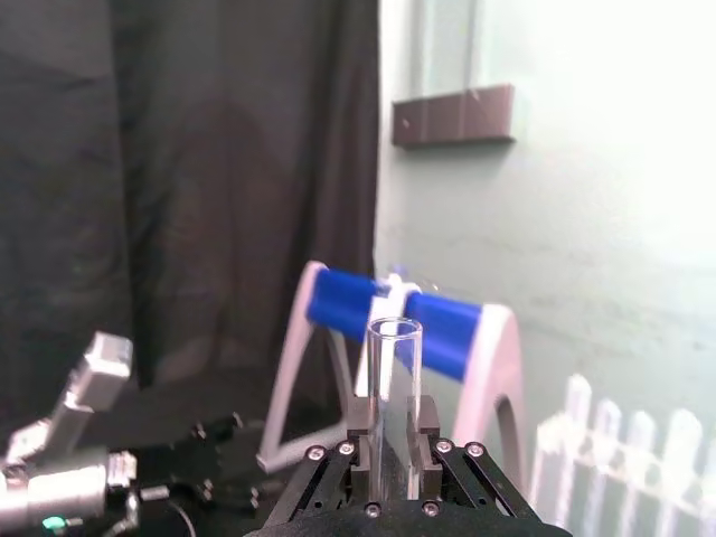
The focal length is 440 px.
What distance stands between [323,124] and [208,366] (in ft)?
1.801

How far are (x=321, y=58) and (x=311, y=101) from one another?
8.4 centimetres

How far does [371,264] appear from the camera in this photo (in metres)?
0.996

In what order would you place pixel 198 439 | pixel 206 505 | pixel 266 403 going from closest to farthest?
pixel 206 505, pixel 198 439, pixel 266 403

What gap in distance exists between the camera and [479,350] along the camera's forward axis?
0.374 m

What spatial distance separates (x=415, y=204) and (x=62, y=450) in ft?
2.425

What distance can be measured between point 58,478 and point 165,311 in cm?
48.4

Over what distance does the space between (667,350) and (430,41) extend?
68.6 cm

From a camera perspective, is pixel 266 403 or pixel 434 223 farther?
pixel 434 223

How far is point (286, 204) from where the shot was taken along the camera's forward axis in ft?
2.978

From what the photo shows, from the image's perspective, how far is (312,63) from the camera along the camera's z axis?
86.7 cm

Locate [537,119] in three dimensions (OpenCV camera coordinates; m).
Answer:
(0.301, -0.251, 0.731)

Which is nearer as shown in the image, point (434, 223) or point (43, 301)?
point (43, 301)

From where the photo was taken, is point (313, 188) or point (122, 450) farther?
point (313, 188)

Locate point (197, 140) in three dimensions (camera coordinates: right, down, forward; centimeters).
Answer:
(-28.6, -23.2, 78.6)

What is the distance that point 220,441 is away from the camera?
45.8 centimetres

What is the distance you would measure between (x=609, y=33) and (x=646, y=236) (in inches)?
12.01

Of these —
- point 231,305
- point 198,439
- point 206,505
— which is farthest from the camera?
point 231,305

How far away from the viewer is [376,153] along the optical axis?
95.2 cm

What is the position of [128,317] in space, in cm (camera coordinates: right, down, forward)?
(-39.9, 8.3, 76.4)

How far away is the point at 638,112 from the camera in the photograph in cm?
62.6

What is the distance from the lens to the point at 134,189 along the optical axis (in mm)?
731

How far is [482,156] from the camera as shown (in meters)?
0.804
